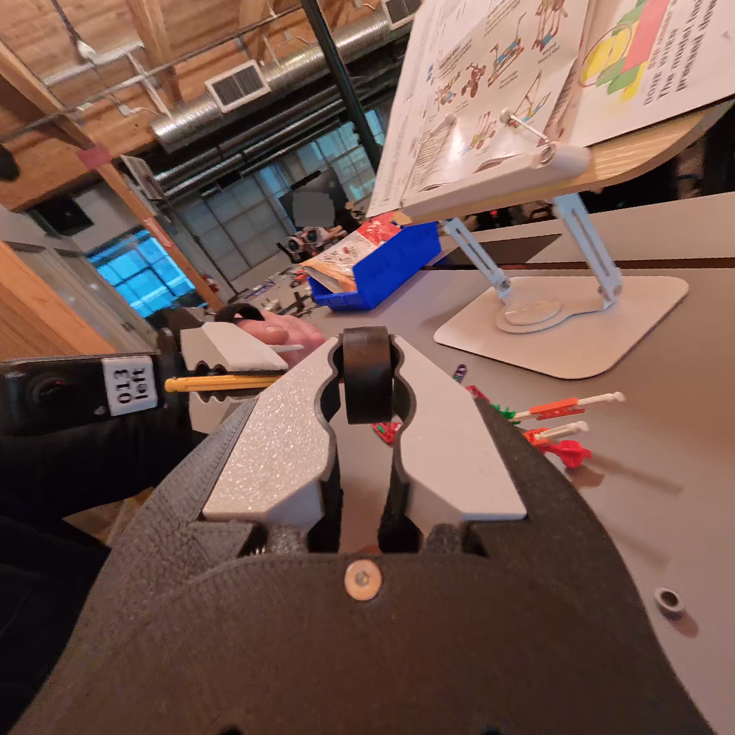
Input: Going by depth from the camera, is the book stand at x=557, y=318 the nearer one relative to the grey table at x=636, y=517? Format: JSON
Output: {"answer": false}
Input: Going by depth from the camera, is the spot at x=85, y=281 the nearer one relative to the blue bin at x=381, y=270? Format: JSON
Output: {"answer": false}
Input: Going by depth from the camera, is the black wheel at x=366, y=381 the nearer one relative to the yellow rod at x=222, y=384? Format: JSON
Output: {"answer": true}
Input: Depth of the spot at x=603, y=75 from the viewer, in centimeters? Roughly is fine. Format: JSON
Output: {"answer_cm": 19}
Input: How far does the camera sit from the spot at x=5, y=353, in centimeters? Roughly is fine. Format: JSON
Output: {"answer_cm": 60}
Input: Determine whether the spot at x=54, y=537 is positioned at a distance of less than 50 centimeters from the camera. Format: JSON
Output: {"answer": true}
